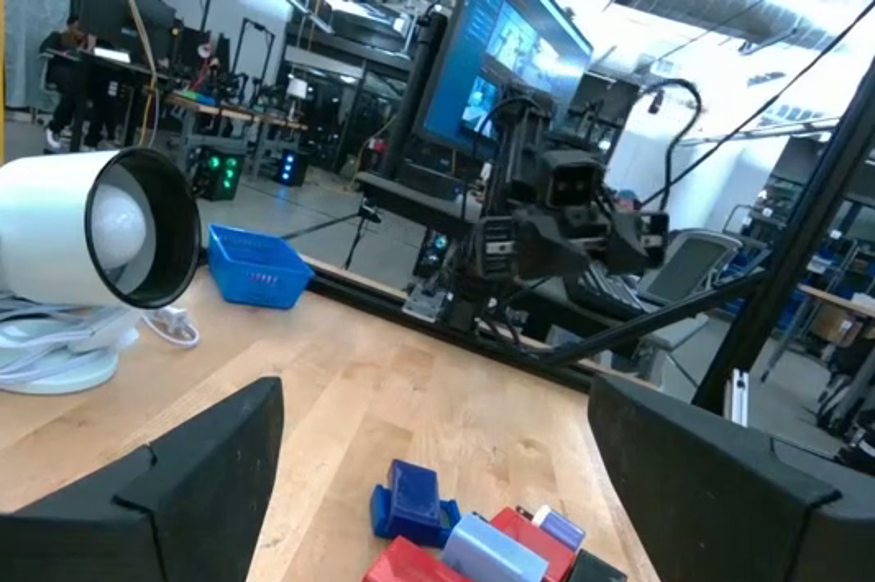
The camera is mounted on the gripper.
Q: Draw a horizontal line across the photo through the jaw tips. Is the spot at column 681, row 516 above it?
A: nope
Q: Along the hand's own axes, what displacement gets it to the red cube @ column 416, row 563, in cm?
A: right by 0.7cm / down by 18.6cm / forward by 13.4cm
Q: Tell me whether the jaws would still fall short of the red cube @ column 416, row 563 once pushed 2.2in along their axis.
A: yep
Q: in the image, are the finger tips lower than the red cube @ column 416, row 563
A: nope
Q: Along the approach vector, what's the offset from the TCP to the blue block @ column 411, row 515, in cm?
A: 17.2cm
